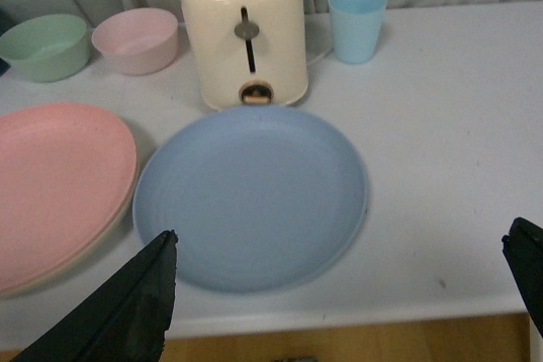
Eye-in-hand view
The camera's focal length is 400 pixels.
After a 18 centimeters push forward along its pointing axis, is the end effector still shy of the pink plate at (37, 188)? Yes
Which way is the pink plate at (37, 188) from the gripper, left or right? Left
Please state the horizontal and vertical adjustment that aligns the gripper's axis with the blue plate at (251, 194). 2.0 inches left, 7.2 inches down
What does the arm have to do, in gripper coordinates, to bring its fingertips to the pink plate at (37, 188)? 11.0 inches left, 7.4 inches down, 10.5 inches forward
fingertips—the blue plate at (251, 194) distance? 12.6 inches
